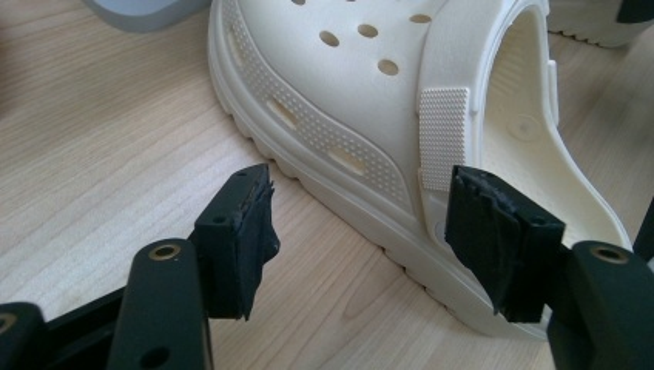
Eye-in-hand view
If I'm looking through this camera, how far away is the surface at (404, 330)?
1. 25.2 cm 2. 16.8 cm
2.

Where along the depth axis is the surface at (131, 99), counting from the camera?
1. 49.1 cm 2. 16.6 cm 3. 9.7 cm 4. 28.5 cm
2.

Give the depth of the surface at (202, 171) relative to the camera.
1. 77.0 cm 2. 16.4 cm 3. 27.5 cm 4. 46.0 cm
2.

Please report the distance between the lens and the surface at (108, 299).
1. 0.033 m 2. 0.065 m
2.

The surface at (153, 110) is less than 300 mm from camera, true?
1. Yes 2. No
1.

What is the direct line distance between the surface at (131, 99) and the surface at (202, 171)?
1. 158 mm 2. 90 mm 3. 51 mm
3.

